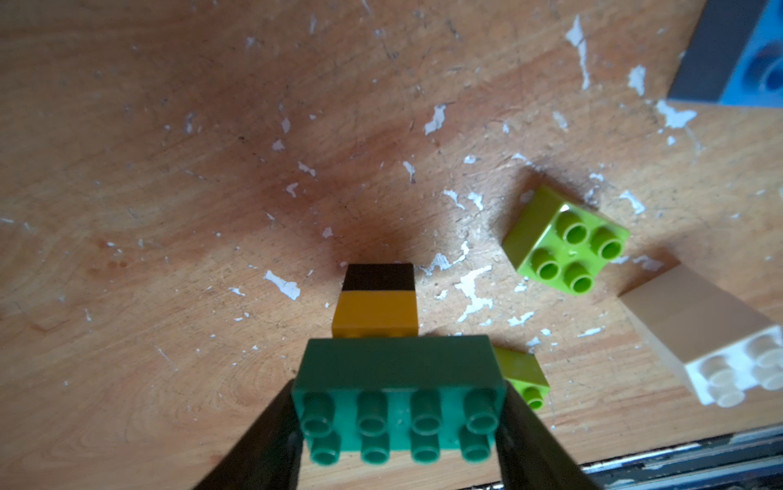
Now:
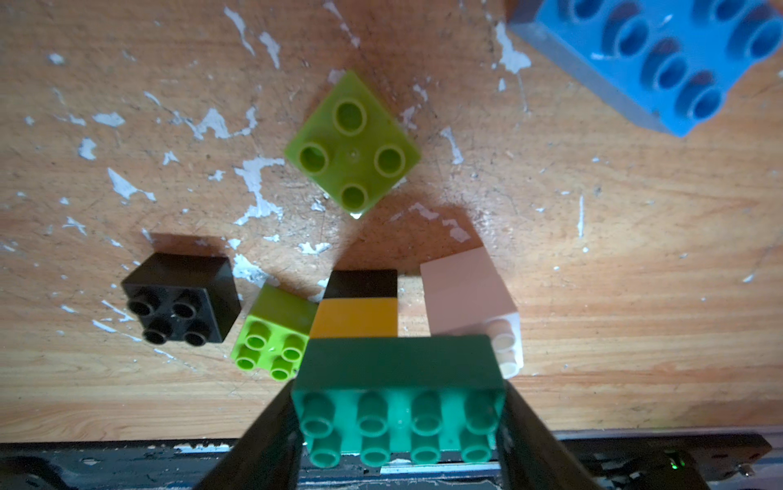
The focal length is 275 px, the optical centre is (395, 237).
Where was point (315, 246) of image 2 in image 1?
[520, 317]
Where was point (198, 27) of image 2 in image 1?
[427, 210]
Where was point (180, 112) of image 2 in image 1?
[418, 264]
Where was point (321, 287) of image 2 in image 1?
[528, 346]
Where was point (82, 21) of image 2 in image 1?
[360, 237]
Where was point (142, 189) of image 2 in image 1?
hidden
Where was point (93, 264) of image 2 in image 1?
hidden
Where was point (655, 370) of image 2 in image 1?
out of view
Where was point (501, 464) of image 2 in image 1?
on the gripper
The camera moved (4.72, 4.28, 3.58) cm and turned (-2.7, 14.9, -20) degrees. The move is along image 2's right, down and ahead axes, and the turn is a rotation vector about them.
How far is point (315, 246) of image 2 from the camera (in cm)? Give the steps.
Same point in image 1: (520, 317)
Lens distortion: small
With the camera's turn undone = (520, 317) rotated by (2.7, -14.9, 20) degrees = (412, 322)
Disparity in x = 412 - 315 = 97 px
Pixels from centre = 412 - 395 = 17 px
Depth = (focal length · move right - pixels from centre · move ahead) / disparity = (275 · 4.72 - 17 · 3.58) / 97 = (1298 - 60.86) / 97 = 1237.14 / 97 = 12.8 cm
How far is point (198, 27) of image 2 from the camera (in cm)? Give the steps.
Same point in image 1: (427, 210)
Lens distortion: small, but non-square pixels can throw off triangulation
Estimated depth ≈ 8.3 cm
